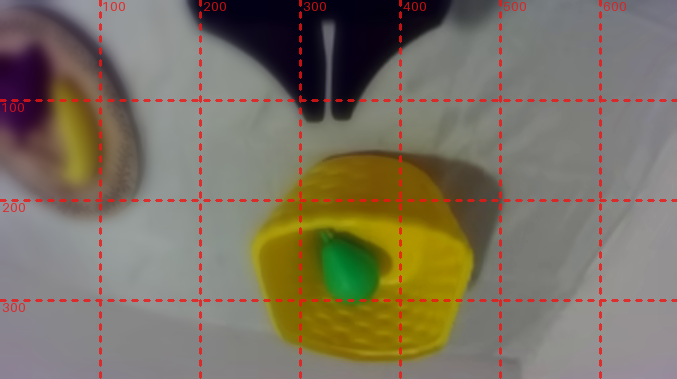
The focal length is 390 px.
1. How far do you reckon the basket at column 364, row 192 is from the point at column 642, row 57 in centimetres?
around 30 centimeters
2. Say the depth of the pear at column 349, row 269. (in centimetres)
around 43 centimeters
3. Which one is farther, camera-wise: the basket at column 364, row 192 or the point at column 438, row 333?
the point at column 438, row 333
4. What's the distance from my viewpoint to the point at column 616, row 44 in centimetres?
around 27 centimeters
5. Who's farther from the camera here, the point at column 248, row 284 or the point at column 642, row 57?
the point at column 248, row 284
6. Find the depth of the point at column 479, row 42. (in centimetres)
around 29 centimeters
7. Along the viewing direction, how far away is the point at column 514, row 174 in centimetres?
around 38 centimeters
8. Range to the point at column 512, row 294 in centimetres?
around 50 centimeters
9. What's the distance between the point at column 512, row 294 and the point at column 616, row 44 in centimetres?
around 37 centimeters
